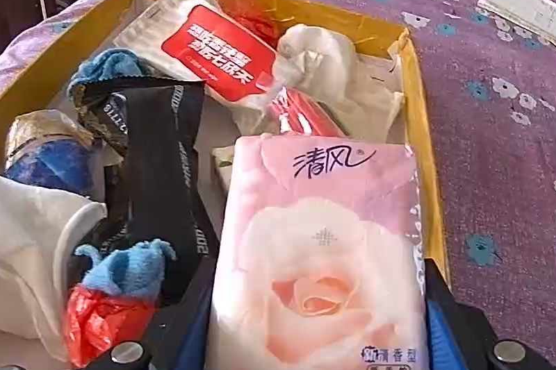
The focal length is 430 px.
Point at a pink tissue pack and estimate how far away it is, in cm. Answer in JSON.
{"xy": [318, 293], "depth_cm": 9.8}
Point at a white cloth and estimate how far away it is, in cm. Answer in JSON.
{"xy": [338, 80], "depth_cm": 27.1}
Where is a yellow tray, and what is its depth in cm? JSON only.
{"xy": [60, 61], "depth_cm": 23.2}
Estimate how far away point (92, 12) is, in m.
0.261
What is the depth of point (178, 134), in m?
0.197
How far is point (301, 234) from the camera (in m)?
0.106
